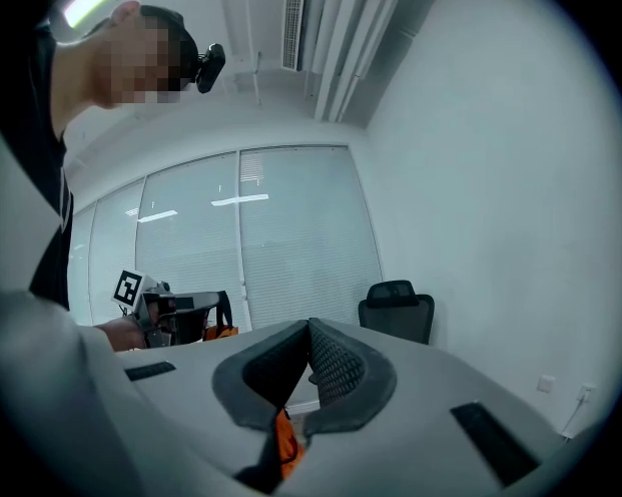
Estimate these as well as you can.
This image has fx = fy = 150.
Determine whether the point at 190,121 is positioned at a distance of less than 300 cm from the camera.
Yes.
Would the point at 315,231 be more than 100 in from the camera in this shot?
No.
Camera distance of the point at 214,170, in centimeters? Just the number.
118.0
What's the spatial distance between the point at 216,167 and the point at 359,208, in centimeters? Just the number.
138.6
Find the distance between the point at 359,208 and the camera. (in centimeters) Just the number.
129.1
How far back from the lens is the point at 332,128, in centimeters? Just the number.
139.6
